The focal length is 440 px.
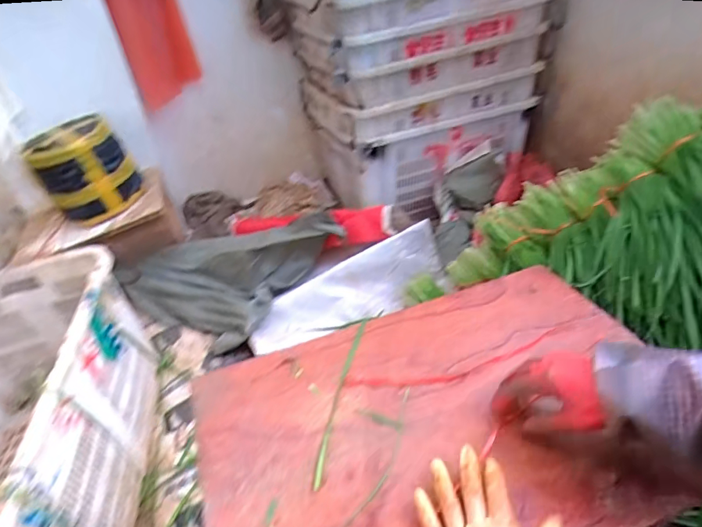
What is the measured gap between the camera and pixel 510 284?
722mm

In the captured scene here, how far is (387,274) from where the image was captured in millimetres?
1253

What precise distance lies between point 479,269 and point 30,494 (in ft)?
3.10

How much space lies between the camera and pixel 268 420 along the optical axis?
558 mm

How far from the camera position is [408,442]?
20.53 inches

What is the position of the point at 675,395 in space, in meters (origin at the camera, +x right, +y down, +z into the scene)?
(0.289, 0.118, 0.396)

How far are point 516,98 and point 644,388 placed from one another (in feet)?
4.06

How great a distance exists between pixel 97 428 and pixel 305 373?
41.3 centimetres

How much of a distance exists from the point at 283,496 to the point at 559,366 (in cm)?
32.4

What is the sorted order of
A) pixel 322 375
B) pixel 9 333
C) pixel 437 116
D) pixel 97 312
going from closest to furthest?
1. pixel 322 375
2. pixel 97 312
3. pixel 9 333
4. pixel 437 116

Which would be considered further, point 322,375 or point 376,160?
point 376,160

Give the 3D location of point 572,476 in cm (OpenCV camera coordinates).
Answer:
(23.5, 22.5, 47.0)

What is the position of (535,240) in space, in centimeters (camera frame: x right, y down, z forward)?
(39.2, -4.9, 94.4)

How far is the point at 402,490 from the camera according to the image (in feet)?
1.55

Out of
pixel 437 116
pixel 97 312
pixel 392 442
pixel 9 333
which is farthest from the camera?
pixel 437 116

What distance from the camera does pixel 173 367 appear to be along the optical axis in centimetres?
111.9

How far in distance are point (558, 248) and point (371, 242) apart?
0.55 metres

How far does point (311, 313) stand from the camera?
1224mm

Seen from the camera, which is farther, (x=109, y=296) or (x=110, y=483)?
(x=109, y=296)

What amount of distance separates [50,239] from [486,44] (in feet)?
4.42

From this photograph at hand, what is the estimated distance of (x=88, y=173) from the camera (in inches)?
45.92

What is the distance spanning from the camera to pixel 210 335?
1.19 meters

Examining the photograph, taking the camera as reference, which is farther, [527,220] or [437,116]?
[437,116]
